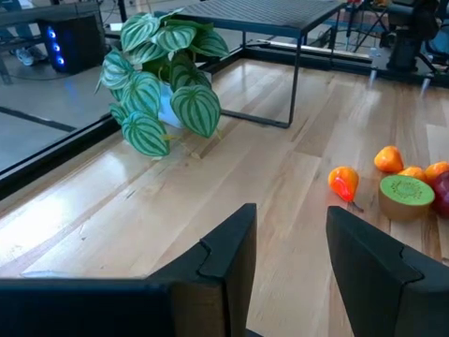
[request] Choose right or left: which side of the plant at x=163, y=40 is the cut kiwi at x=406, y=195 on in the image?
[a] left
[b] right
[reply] b
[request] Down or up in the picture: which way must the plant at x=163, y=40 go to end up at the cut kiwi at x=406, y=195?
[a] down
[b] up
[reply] a
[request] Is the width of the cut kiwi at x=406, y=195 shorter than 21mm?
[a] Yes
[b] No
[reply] b
